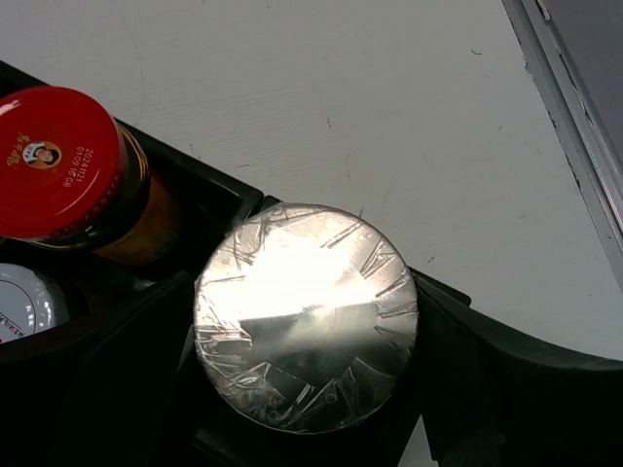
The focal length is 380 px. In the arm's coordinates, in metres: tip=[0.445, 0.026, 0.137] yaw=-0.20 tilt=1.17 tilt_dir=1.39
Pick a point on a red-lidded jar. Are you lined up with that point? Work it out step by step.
Red-lidded jar: pixel (81, 189)
Where the gripper would land if lowered vertically: (295, 281)
Gap right in the image ≈ -0.082 m
Gap up in the image ≈ 0.032 m
Image right, in the arm's axes = (cos(yaw), sin(yaw)) = (cos(-0.20), sin(-0.20)) = (0.980, -0.199)
Image up, in the arm's axes = (-sin(yaw), cos(yaw)) = (0.199, 0.980)
Move = gap right · image right + gap up · image up = -0.082 · (0.980, -0.199) + 0.032 · (0.199, 0.980) = (-0.074, 0.048) m
New position = tip + move = (0.445, 0.026) + (-0.074, 0.048) = (0.371, 0.074) m
Length of the move = √((-0.074)² + 0.048²) = 0.088 m
Lined up (within 0.02 m)? 0.088 ≥ 0.02, so no
